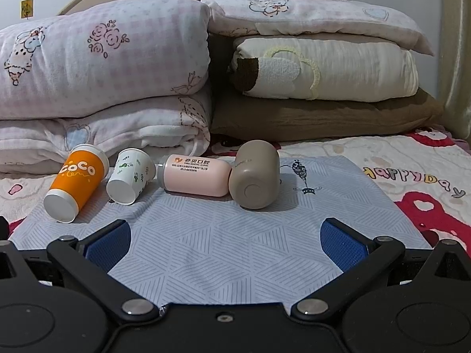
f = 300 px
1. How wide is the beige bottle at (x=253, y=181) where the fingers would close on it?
around 69 mm
